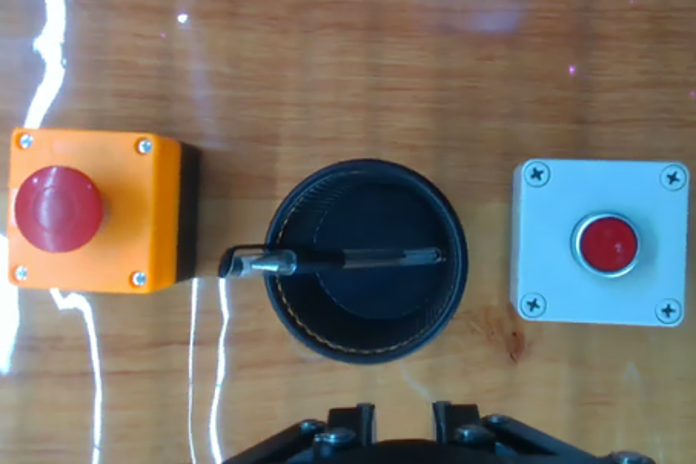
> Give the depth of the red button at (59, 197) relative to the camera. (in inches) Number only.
12.3
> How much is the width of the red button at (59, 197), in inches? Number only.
1.5
